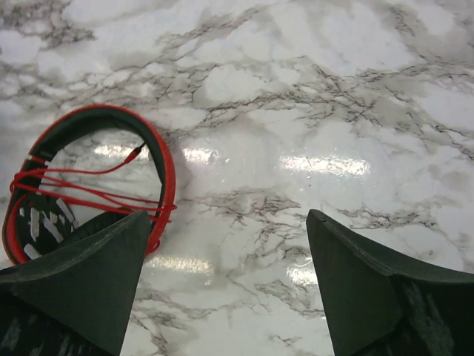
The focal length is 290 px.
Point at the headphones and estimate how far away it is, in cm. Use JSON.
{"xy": [40, 224], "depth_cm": 28.2}
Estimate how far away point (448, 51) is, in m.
0.307
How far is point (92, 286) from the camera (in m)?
0.092
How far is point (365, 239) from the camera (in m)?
0.102
